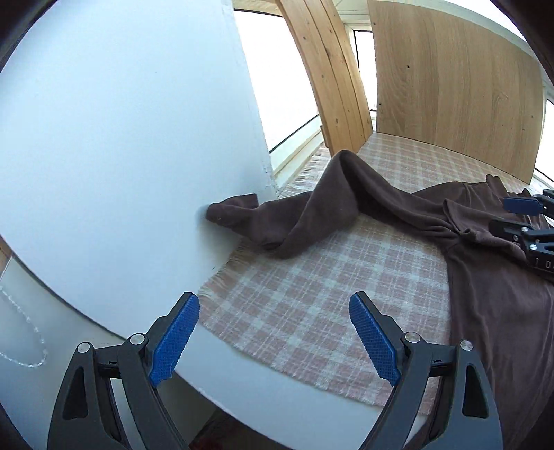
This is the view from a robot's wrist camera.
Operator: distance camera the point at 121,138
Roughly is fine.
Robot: Estimated at 13 centimetres.
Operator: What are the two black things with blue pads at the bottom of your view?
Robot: My gripper fingers
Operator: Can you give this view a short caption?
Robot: Dark garment on a checked cloth
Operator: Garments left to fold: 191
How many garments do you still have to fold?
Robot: 191 garments
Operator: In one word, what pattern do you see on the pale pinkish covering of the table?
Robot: Checked
